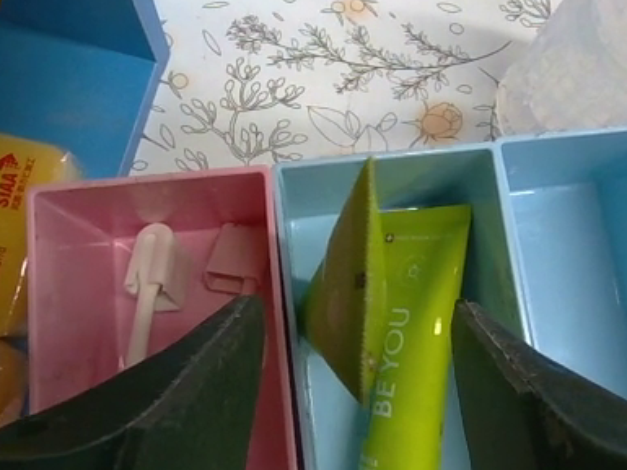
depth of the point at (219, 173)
approximately 201 millimeters
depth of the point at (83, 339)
approximately 220 millimeters
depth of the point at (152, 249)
approximately 242 millimeters
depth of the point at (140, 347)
approximately 229 millimeters
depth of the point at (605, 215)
approximately 275 millimeters
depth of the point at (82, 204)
approximately 215 millimeters
